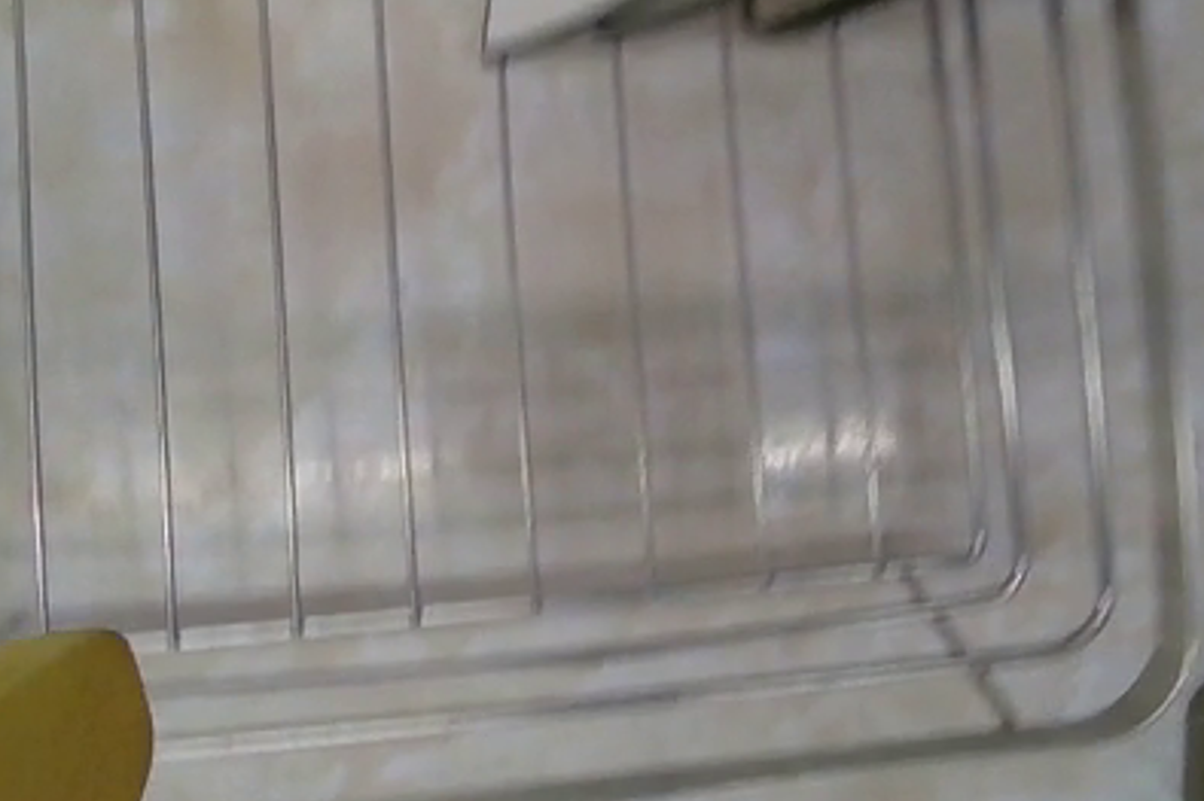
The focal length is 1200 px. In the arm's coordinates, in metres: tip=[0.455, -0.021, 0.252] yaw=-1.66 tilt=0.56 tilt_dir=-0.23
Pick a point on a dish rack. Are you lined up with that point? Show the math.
Dish rack: pixel (669, 409)
Spot straight below the gripper: (650, 451)
Offset right in the picture ≈ 0.005 m
Offset up in the picture ≈ 0.011 m
Picture right, in the arm's axes = (cos(yaw), sin(yaw)) = (cos(-1.66), sin(-1.66)) = (-0.089, -0.996)
Picture up, in the arm's axes = (-sin(yaw), cos(yaw)) = (0.996, -0.089)
Move = offset right · picture right + offset up · picture up = 0.005 · (-0.089, -0.996) + 0.011 · (0.996, -0.089) = (0.011, -0.006) m
Target = tip + move = (0.455, -0.021) + (0.011, -0.006) = (0.466, -0.027) m
Length of the move = √(0.011² + (-0.006)²) = 0.013 m
Lined up (within 0.02 m)? 0.013 < 0.02, so yes
